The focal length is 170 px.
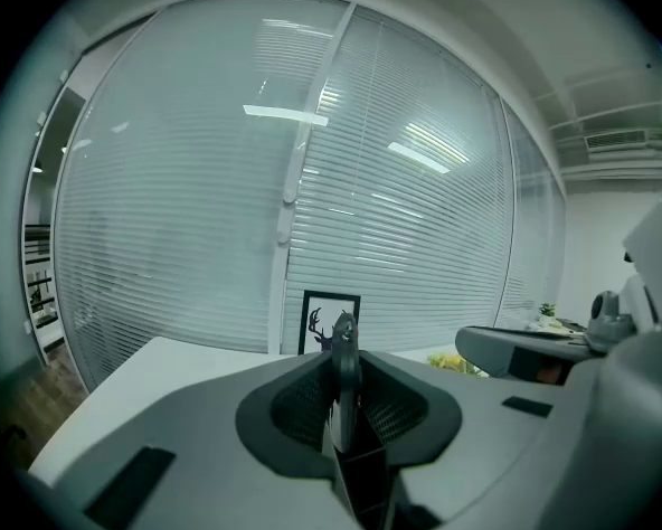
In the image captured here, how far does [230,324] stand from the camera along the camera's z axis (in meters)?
0.417

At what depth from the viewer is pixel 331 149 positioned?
16.20 inches

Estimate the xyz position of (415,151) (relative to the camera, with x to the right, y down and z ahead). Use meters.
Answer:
(0.276, -0.383, 0.461)

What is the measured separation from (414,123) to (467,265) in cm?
58.6

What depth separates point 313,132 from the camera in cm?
39.4

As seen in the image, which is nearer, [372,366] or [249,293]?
[372,366]

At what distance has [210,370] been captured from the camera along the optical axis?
0.313 metres

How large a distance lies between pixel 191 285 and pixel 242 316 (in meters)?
0.163

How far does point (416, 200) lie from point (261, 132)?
500 mm

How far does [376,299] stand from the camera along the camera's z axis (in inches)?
19.45

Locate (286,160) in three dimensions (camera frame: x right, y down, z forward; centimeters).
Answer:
(-11.8, -27.2, 39.5)

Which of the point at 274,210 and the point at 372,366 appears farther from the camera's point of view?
the point at 274,210

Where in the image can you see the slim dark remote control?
[343,353]

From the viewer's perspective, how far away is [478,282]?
59.7 centimetres

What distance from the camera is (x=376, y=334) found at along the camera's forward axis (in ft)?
1.670

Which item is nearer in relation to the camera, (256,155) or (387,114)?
(256,155)

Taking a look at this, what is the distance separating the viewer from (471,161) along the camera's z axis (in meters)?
0.518

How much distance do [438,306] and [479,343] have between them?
22.09 inches
